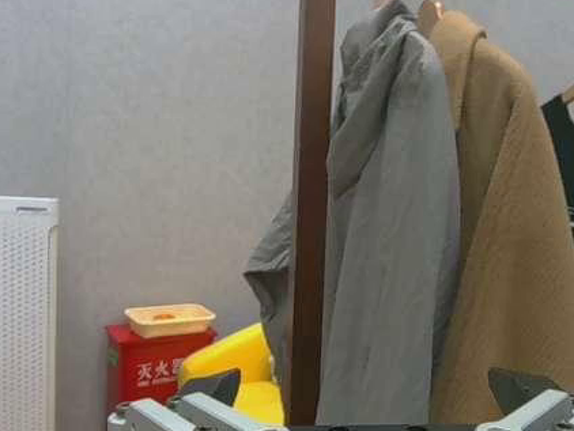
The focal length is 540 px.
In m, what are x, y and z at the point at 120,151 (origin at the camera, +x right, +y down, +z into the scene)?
(-0.598, -0.228, 2.032)

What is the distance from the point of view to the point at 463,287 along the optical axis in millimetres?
445

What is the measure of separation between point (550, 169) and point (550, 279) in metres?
0.09

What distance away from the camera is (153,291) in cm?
210.6

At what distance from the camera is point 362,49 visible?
0.56 m

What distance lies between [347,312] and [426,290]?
0.510 ft

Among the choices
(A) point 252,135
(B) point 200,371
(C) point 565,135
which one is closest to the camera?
(C) point 565,135

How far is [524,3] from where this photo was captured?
212.2 cm

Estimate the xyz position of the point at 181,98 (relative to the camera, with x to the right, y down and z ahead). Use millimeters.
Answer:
(-397, -444, 2139)

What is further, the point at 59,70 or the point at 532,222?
the point at 59,70

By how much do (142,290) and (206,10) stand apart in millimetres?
1108

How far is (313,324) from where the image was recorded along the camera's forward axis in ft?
2.06

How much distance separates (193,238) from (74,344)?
0.58 meters

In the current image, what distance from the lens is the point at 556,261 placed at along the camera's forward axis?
0.42 metres

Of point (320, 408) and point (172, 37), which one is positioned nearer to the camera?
point (320, 408)

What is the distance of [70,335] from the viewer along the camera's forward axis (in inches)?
77.09

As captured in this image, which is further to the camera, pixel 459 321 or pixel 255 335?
pixel 255 335

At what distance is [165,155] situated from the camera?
6.930 ft

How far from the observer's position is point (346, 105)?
0.62m

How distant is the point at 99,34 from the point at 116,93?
7.85 inches

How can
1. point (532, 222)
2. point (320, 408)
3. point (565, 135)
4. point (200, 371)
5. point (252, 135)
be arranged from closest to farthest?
point (532, 222) < point (320, 408) < point (565, 135) < point (200, 371) < point (252, 135)

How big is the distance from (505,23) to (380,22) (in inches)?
75.81

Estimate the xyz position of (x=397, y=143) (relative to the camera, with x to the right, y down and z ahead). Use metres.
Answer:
(0.099, -0.064, 0.475)
